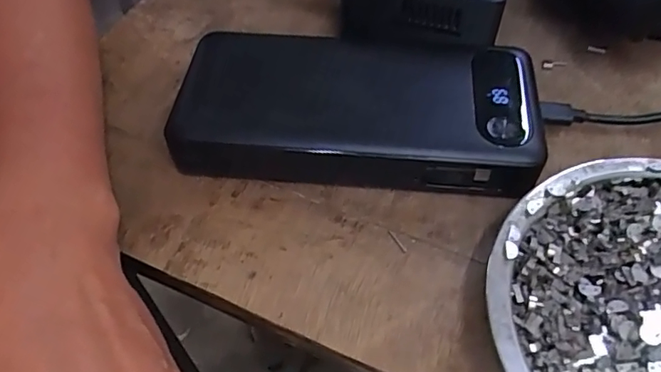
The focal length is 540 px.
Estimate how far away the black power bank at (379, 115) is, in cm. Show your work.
Opposite edges: (171, 110), (545, 132)
True size ≈ 16.7 cm
Apparent size = √((545 − 171)² + (132 − 110)²) = 375 px
Depth = focal length × true size ÷ apparent size = 540 × 16.7 ÷ 375 = 24.0 cm
